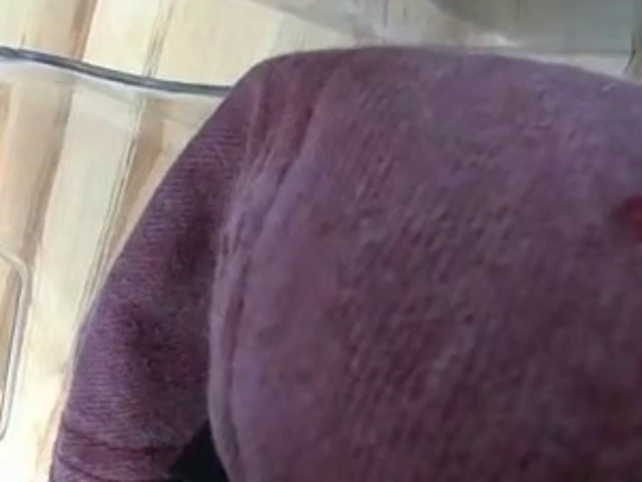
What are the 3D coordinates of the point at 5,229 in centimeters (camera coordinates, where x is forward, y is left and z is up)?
(31.7, 15.3, 0.6)

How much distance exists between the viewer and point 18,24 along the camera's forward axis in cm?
32.0

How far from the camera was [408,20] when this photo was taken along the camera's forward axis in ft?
0.734

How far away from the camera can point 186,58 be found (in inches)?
10.53

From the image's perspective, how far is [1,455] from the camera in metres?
0.309

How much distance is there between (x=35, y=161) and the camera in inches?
12.16

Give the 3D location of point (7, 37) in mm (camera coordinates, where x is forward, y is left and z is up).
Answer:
(324, 152, 100)

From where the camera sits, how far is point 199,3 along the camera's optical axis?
0.266 meters

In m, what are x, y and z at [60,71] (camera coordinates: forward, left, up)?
(0.304, 0.117, 0.077)

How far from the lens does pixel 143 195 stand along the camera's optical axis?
0.273m

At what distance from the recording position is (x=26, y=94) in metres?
0.315

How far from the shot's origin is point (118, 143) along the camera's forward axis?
283 millimetres
